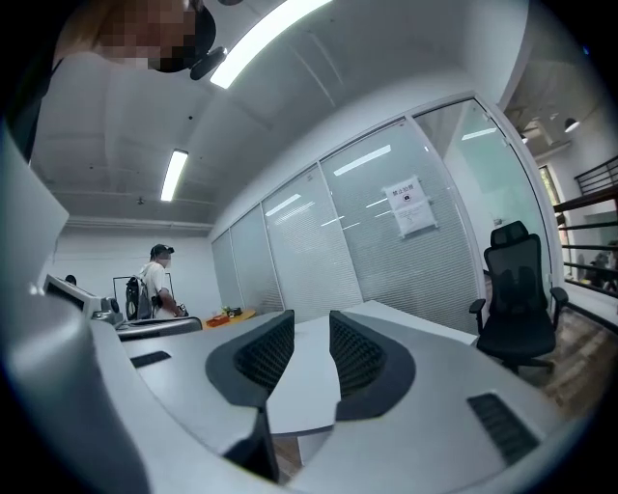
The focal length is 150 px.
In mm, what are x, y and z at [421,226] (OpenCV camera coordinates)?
(973, -148, 1109)

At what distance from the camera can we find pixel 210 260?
11.268 ft

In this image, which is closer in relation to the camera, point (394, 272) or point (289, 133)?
point (394, 272)

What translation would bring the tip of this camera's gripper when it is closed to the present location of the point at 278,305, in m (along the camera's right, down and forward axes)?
(-0.488, 0.886, 1.953)

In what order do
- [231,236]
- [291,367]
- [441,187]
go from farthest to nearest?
[231,236] > [441,187] > [291,367]

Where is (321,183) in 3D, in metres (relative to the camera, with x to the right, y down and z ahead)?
(0.113, -0.703, 1.656)

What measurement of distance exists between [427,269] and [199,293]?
14.196 feet

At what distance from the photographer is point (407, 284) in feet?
3.842

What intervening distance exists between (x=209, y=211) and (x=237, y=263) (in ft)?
7.108

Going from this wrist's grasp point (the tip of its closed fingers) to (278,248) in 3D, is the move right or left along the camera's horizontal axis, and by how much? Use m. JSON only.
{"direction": "left", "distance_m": 0.462}

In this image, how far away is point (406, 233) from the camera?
118.5 cm

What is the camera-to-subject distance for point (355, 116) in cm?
137.4

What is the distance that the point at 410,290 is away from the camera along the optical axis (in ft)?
3.786

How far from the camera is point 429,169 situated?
103.8 cm

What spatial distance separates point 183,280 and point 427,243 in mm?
4523

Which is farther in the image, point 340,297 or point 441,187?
point 340,297

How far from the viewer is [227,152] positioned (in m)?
2.434

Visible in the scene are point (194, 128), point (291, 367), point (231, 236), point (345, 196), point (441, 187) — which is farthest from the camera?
point (231, 236)

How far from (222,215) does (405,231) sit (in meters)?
3.525

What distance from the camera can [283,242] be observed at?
1.980m

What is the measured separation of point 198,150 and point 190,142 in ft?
0.816

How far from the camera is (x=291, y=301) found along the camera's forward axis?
1.920 m

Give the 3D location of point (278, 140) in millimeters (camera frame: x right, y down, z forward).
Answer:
(-538, -1676, 2063)

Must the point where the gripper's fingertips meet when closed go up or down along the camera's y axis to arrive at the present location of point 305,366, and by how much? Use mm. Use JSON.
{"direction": "down", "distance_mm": 549}

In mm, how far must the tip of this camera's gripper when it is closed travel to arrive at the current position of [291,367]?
763

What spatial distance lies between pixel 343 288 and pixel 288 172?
1.696 metres
